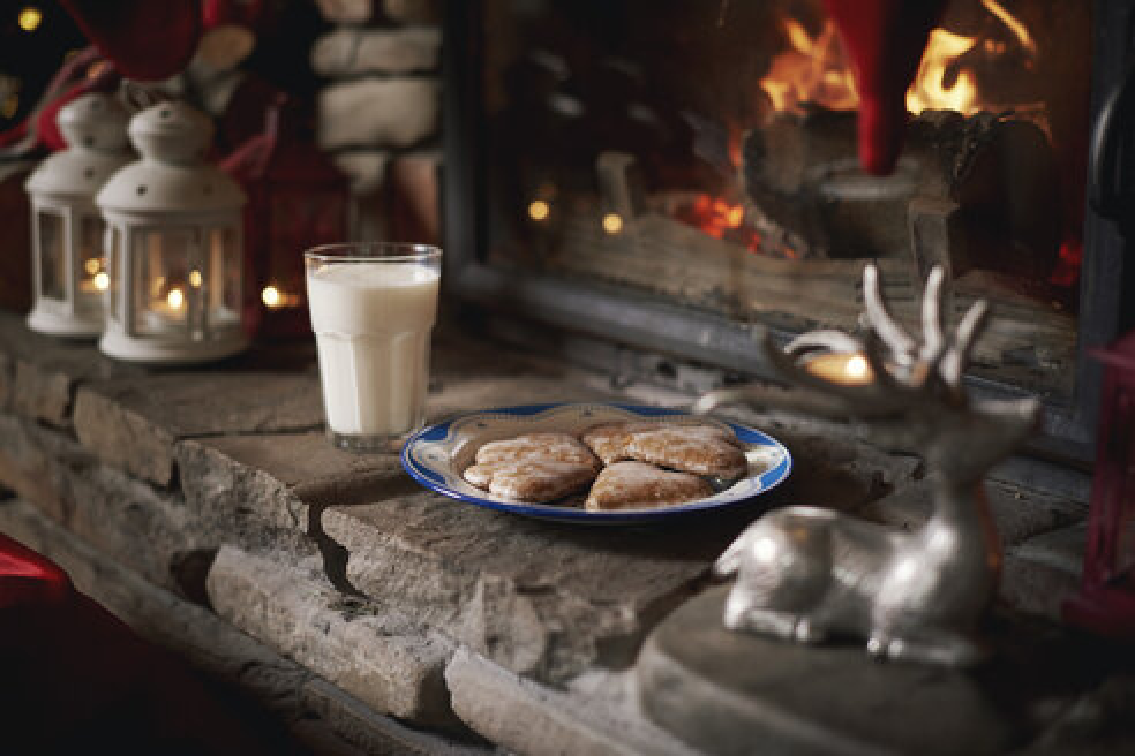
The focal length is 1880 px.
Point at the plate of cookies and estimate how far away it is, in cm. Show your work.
Position in the image: (596, 459)
Opposite edges: (402, 455), (790, 464)
Apparent span = √((790 - 402)² + (464 - 455)²) = 388 px
Real span ≈ 24.6 cm
Depth = focal length × real span / apparent span = 1880 × 24.6 / 388 = 119.2 cm
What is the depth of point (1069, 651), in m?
1.011
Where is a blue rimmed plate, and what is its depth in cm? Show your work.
Position in the image: (573, 418)
Opposite edges: (402, 450), (790, 464)
Apparent span = √((790 - 402)² + (464 - 450)²) = 388 px
Real span ≈ 25.3 cm
Depth = focal length × real span / apparent span = 1880 × 25.3 / 388 = 122.6 cm
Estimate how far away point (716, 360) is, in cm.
140.0
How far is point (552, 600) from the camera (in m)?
1.075
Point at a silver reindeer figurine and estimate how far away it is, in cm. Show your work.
Position in the image: (870, 556)
Opposite edges: (852, 634), (935, 270)
Apparent span = √((935 - 852)² + (634 - 270)²) = 373 px
Real span ≈ 19.5 cm
Depth = focal length × real span / apparent span = 1880 × 19.5 / 373 = 98.3 cm
